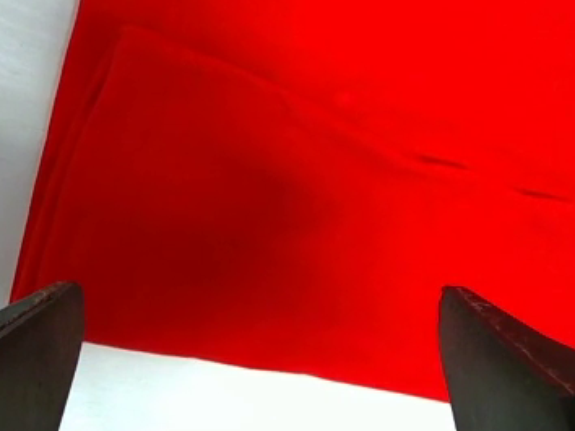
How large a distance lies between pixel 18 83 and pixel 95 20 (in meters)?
0.029

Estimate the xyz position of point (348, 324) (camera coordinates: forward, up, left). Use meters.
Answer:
(0.245, -0.042, -0.023)

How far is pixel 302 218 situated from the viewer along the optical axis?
21.8cm

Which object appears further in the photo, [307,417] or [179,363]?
[307,417]

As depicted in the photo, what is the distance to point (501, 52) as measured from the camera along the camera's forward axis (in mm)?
201

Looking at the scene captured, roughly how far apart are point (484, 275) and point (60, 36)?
0.171 meters

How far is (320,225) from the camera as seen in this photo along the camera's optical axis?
221mm

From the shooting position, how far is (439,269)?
24.0 cm

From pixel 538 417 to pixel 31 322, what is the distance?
9.0 cm

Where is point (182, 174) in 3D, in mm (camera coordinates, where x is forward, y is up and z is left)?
(202, 13, 33)

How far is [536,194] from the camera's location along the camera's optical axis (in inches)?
9.10

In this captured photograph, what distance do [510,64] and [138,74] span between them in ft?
0.379

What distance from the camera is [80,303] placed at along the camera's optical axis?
15.1 centimetres

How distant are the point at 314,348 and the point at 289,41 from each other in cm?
11.9

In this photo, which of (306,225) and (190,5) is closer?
(190,5)

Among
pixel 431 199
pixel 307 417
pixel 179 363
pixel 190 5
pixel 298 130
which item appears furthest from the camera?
pixel 307 417

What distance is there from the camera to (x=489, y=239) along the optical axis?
23.7cm

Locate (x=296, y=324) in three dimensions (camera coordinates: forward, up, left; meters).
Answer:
(0.239, -0.041, -0.003)

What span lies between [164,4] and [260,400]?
162mm

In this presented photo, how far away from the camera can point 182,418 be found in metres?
0.261

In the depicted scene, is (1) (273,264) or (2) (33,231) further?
(1) (273,264)

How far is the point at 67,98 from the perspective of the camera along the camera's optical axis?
18.4 cm

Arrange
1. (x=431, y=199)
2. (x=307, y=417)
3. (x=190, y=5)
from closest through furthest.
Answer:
(x=190, y=5)
(x=431, y=199)
(x=307, y=417)
